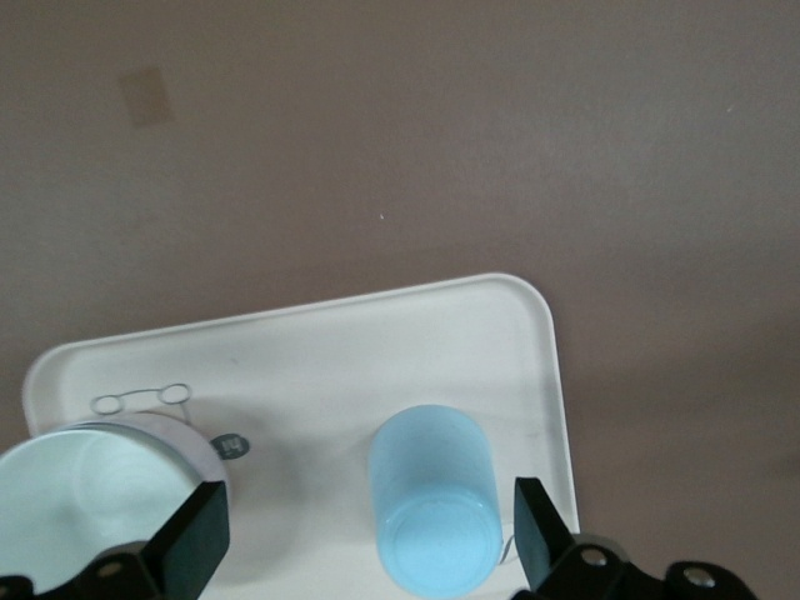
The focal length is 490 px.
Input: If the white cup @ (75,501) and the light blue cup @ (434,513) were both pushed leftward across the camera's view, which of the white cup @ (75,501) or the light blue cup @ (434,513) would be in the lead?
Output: The white cup.
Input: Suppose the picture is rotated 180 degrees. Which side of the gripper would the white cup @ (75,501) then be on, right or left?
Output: Right.
